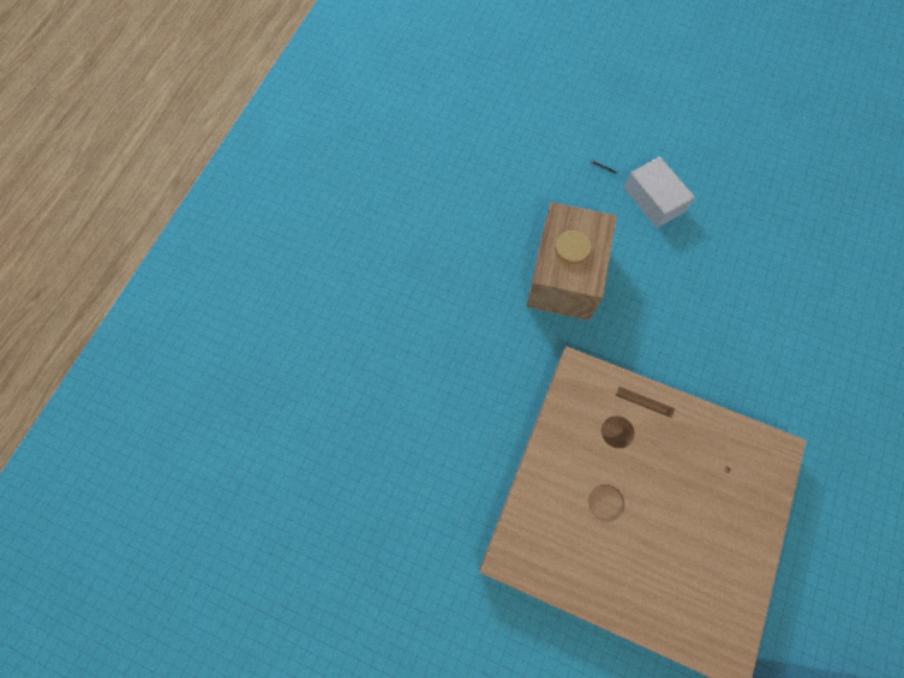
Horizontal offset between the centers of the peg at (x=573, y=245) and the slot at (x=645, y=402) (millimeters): 127
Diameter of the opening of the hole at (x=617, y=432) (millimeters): 24
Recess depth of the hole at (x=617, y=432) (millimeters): 22
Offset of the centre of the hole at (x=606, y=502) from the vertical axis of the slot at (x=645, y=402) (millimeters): 81
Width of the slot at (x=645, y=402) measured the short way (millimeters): 8
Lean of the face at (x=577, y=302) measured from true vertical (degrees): 0
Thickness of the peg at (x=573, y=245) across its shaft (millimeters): 27
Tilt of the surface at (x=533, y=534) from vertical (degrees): 90
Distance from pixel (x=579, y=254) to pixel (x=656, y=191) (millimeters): 112
